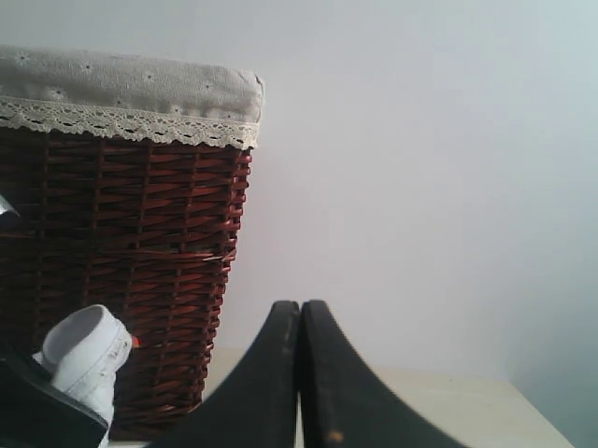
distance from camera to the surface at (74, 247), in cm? 40.9cm
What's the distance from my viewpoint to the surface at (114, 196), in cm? 40.6cm
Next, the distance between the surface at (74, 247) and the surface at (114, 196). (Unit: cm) 5.8cm
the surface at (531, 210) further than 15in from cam yes
